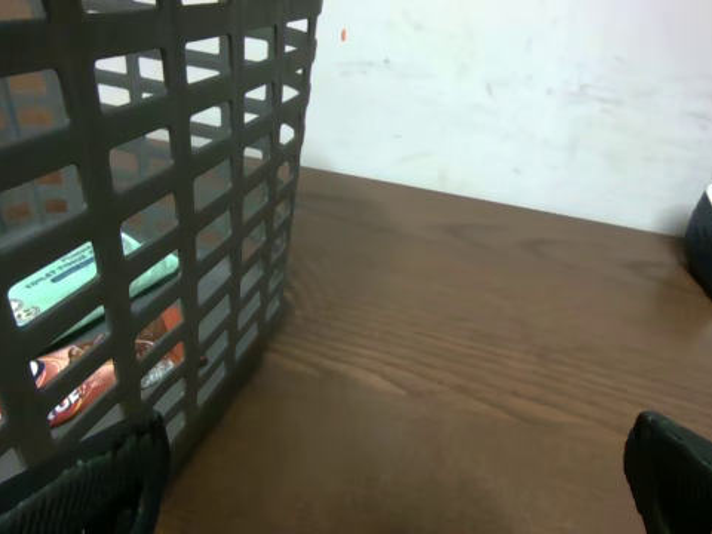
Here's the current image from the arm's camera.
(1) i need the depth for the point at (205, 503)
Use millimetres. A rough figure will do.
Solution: Roughly 251mm
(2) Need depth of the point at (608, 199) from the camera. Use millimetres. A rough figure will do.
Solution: Roughly 556mm
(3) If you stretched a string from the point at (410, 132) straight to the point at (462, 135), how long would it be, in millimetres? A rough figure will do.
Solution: Roughly 63mm
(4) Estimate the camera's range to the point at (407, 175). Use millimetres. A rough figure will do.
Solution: Roughly 610mm
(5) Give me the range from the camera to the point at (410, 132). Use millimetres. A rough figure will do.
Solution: Roughly 581mm
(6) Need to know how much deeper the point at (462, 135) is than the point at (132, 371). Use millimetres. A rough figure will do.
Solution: Roughly 388mm
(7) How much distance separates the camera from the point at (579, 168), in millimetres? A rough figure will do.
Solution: Roughly 547mm
